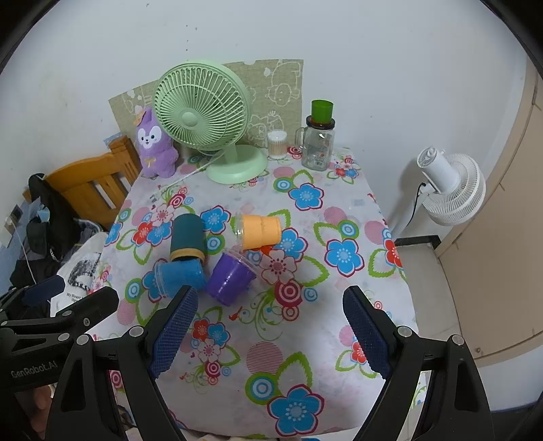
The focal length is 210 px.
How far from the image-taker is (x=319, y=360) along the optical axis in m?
0.279

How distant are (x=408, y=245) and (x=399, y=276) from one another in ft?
3.550

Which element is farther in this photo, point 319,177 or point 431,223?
point 431,223

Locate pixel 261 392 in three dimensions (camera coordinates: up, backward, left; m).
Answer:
(-0.247, -0.253, 0.012)

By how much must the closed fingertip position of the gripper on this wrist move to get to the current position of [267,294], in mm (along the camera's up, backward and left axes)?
(-73, -223, 6)

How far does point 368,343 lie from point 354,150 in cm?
69.9

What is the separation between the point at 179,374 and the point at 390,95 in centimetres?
86.7

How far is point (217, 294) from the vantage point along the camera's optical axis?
12.14 inches

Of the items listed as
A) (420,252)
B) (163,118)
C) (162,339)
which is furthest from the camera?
(420,252)

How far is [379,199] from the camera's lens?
830 millimetres

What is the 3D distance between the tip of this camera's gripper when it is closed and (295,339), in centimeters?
22.4

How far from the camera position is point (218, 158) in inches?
22.18

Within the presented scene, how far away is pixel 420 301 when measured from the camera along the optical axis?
38.19 inches

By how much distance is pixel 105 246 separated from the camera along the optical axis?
43.2 centimetres

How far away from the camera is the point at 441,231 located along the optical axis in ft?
3.552

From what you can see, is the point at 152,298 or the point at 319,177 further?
the point at 319,177

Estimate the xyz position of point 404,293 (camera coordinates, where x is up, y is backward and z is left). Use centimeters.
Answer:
(-11.9, -32.9, -25.9)

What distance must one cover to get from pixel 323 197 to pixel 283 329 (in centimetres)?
31.1

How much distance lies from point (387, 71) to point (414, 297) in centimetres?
117.2

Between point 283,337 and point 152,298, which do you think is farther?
point 152,298

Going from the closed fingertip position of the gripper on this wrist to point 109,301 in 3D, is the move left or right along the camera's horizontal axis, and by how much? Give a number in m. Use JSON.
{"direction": "left", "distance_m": 0.109}

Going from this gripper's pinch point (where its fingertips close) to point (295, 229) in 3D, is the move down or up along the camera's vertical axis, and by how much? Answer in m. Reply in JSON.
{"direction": "up", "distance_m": 0.042}

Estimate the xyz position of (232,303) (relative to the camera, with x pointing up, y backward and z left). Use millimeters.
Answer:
(-124, -346, 64)

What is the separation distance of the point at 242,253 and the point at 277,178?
0.231 m

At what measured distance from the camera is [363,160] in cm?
67.3

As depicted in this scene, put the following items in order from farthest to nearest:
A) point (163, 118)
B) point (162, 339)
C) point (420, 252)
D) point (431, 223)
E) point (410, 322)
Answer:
point (420, 252), point (431, 223), point (163, 118), point (410, 322), point (162, 339)

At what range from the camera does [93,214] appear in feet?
2.489
